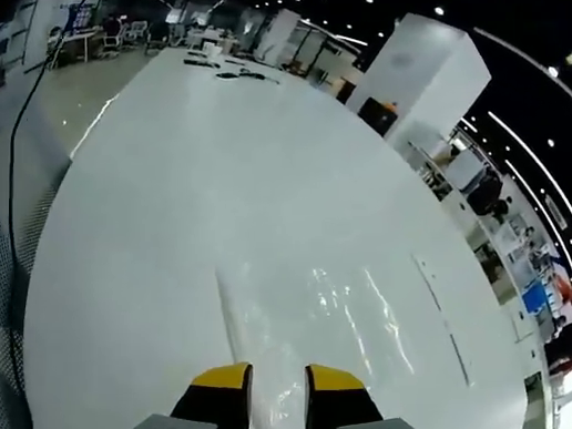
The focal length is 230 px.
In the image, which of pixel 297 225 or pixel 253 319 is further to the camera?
pixel 297 225

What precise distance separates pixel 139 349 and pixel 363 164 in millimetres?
650

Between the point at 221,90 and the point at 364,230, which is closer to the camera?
the point at 364,230

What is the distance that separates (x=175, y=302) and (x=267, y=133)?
0.411 meters

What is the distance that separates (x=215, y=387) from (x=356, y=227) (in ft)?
1.130

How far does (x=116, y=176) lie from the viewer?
236 mm

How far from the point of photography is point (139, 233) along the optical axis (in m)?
0.200

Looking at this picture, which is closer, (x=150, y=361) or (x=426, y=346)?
(x=150, y=361)

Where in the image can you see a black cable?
[12,159]

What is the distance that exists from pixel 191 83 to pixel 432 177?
3.881m

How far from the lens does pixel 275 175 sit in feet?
1.240

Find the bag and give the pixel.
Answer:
(347, 306)

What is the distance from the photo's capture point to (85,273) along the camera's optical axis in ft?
0.478

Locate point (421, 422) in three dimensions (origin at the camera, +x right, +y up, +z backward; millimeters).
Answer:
(179, -247, -165)

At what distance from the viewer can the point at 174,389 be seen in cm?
12.0

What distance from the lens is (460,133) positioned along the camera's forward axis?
14.891 feet

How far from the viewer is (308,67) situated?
5.562 meters

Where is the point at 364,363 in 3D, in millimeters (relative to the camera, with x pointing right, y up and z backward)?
(87, -155, -204)

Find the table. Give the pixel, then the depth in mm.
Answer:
(197,156), 329 mm

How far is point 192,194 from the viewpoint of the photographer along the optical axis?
0.269 m
